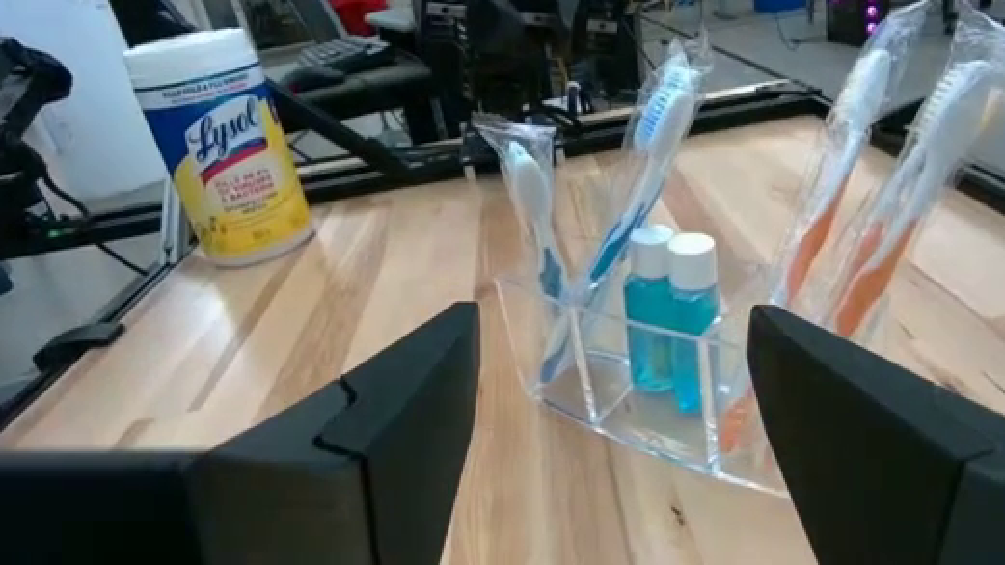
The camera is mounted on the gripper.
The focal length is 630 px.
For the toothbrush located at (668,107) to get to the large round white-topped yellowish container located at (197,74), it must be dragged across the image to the left.
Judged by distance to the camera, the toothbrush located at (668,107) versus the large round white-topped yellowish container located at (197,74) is closer.
